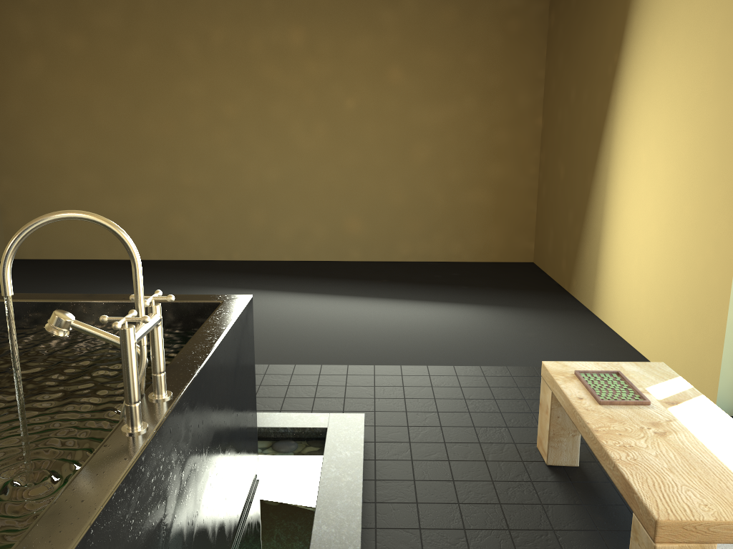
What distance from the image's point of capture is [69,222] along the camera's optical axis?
257 inches

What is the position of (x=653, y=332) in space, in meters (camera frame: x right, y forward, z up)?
(1.70, 3.76, -0.40)

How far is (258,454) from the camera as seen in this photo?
2.69m

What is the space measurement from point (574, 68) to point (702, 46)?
212cm

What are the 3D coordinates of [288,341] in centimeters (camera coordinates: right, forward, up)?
(-51, 414, -50)

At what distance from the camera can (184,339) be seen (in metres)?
2.23

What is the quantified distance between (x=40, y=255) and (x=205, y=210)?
1818 mm

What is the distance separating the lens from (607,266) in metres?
4.51

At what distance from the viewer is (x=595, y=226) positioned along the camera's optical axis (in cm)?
476

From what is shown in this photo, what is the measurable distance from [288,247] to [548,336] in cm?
314

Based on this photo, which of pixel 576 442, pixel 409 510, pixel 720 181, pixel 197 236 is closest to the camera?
pixel 409 510

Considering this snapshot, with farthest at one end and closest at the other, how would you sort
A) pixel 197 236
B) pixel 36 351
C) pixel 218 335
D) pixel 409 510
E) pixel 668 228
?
pixel 197 236 → pixel 668 228 → pixel 409 510 → pixel 36 351 → pixel 218 335

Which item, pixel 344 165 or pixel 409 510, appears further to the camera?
pixel 344 165

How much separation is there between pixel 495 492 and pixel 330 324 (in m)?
2.24

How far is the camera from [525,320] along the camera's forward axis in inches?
181

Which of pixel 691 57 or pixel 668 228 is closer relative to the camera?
pixel 691 57

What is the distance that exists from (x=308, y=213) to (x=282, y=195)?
32 centimetres

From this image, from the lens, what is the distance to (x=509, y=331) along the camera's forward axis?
436cm

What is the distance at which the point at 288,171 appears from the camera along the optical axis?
21.0 ft

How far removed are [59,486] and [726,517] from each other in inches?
63.1

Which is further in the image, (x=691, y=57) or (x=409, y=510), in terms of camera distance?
(x=691, y=57)

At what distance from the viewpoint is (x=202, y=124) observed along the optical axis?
6.32m

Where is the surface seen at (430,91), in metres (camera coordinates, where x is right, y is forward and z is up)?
(0.63, 6.23, 1.70)
